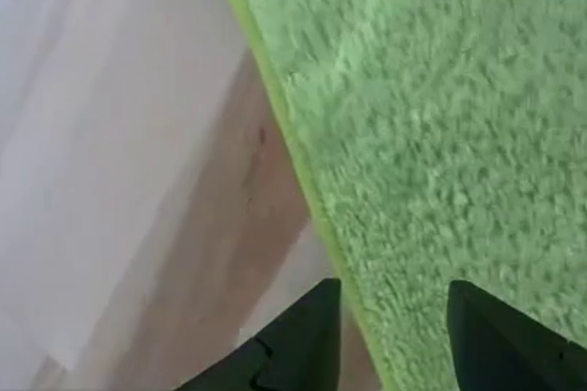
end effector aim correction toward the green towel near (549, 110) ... right: 3.8 cm; up: 4.1 cm
